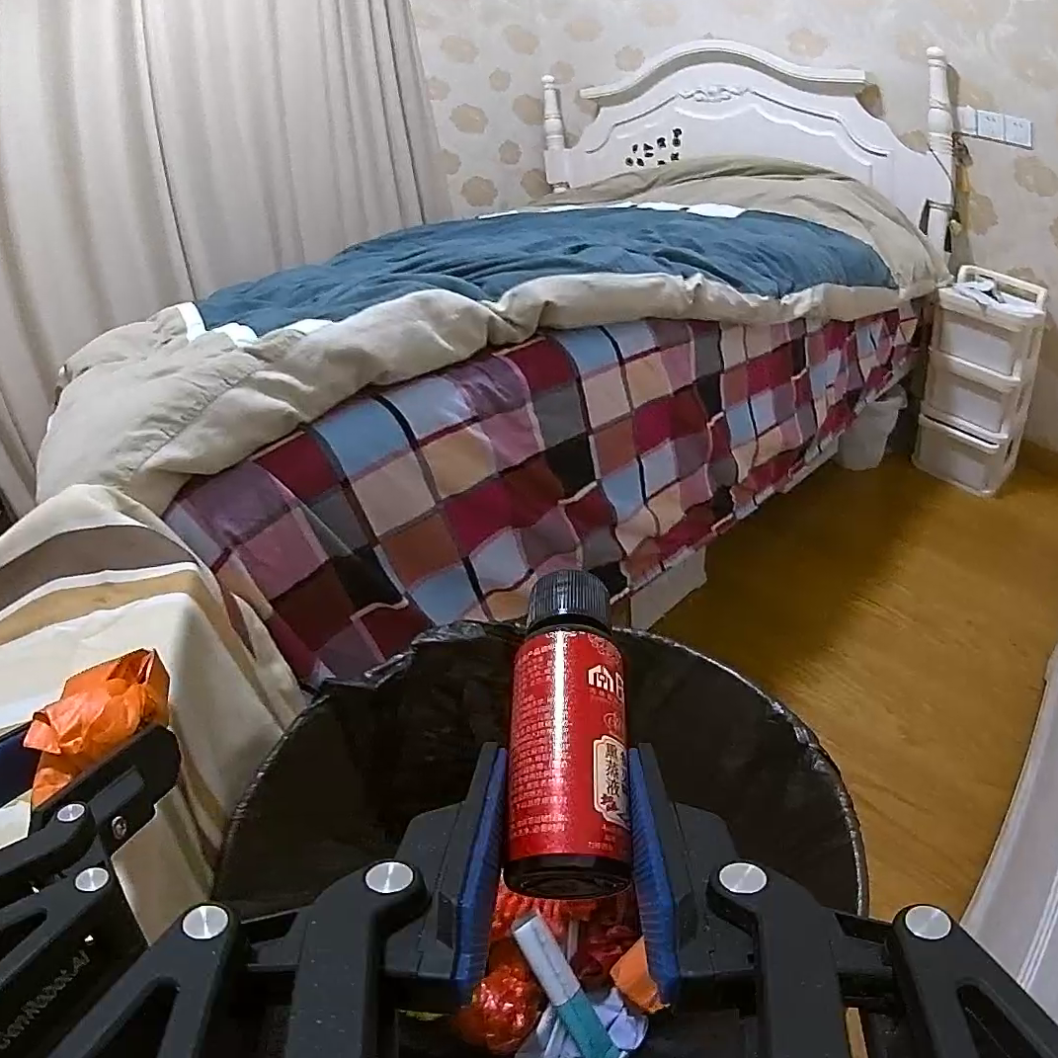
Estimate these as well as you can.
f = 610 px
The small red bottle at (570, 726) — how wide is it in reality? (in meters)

0.022 meters

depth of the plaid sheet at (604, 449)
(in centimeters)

65.9 centimeters

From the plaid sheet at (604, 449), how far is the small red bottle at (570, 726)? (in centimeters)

58.4 centimeters

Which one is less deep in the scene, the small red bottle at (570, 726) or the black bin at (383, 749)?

the small red bottle

